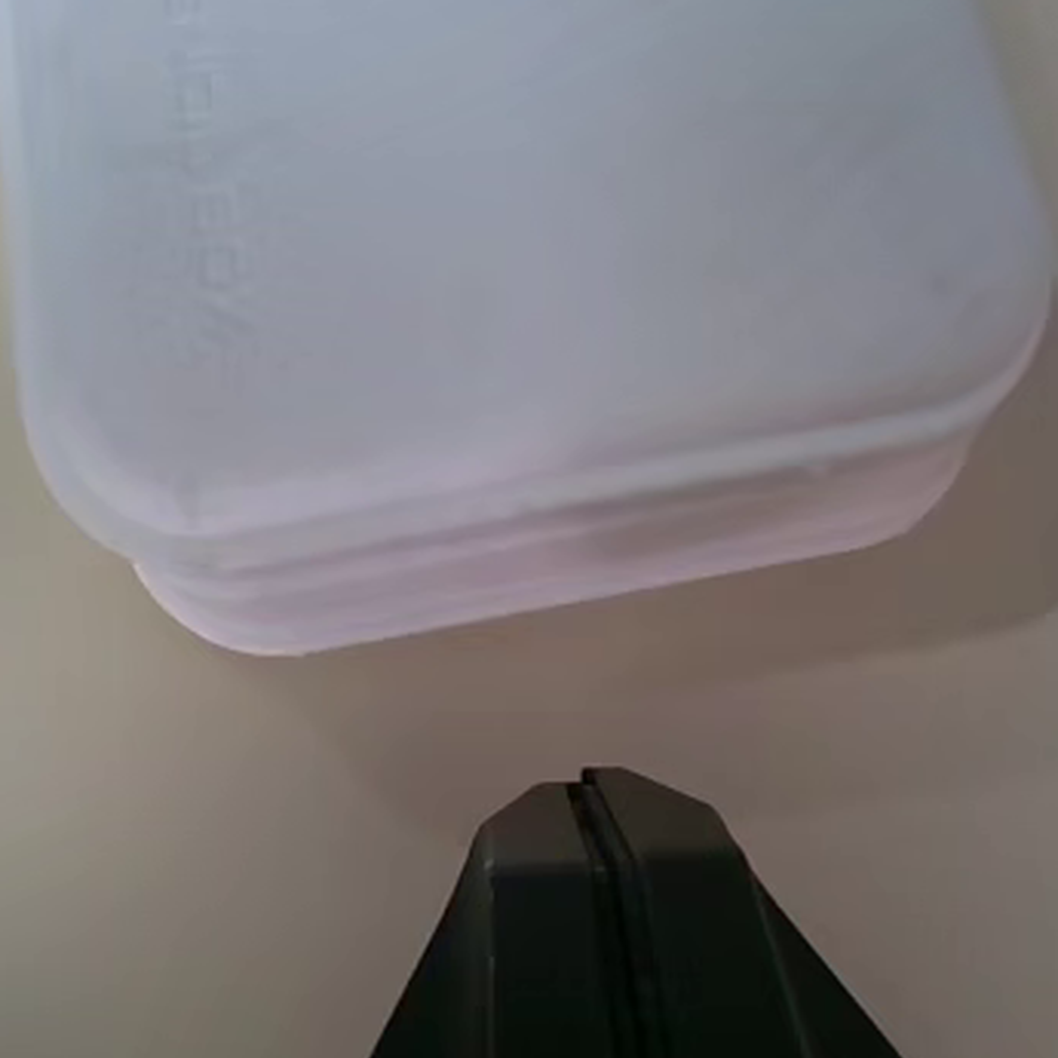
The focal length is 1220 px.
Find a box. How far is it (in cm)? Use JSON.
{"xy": [507, 253], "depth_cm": 9.9}
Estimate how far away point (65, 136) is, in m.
0.104
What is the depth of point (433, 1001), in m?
0.070
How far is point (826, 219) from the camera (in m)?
0.098
